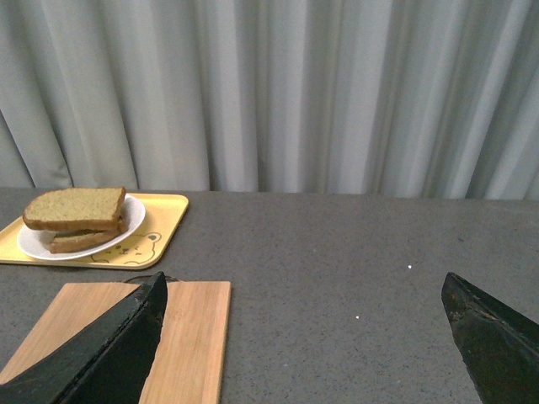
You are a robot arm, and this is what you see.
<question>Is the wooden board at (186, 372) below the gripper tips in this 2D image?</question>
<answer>Yes.</answer>
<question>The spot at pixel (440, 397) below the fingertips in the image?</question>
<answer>Yes.</answer>
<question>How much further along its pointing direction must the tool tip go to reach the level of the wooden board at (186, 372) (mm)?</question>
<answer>Looking down the gripper's axis, the fingertips are behind the wooden board at (186, 372) by 142 mm.</answer>
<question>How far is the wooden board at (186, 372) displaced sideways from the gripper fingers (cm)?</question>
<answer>The TCP must translate sideways to align with the wooden board at (186, 372), by 9.7 cm left.</answer>
